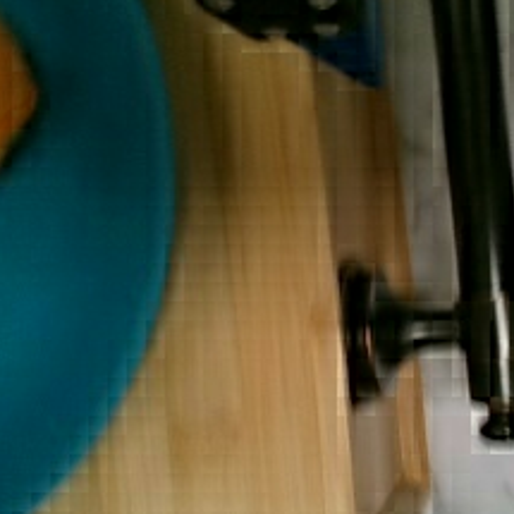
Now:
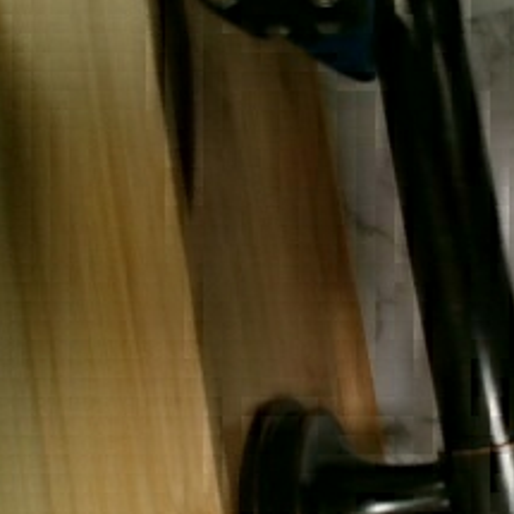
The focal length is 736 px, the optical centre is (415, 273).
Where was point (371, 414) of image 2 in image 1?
[408, 285]
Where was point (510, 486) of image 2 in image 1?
[500, 324]
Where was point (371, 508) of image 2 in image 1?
[415, 324]
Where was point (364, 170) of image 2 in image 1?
[416, 101]
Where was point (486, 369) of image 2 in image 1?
[495, 244]
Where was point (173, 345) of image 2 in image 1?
[312, 206]
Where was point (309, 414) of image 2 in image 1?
[377, 266]
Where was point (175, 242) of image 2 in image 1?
[316, 145]
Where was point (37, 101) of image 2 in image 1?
[234, 50]
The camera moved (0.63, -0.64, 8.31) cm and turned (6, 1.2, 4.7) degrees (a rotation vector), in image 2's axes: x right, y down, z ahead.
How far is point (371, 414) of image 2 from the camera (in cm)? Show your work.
In image 1: (408, 285)
Lens distortion: small
With the camera's turn undone = (408, 285) rotated by (-6, -1.2, -4.7) degrees = (397, 364)
Parallax in y = 364 - 414 = -50 px
Pixels from centre = 364 - 273 = 91 px
Depth = (focal length * move down - pixels from centre * move ahead) / parallax = (736 * (-0.64) - 91 * 8.31) / (-50) = (-471.04 - 756.21) / (-50) = -1227.25 / (-50) = 24.5 cm
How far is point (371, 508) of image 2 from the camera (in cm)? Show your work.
In image 1: (415, 324)
Lens distortion: small
With the camera's turn undone = (415, 324) rotated by (-6, -1.2, -4.7) degrees = (407, 403)
Parallax in y = 403 - 508 = -105 px
Pixels from centre = 403 - 273 = 130 px
Depth = (focal length * move down - pixels from centre * move ahead) / parallax = (736 * (-0.64) - 130 * 8.31) / (-105) = (-471.04 - 1080.3) / (-105) = -1551.34 / (-105) = 14.8 cm
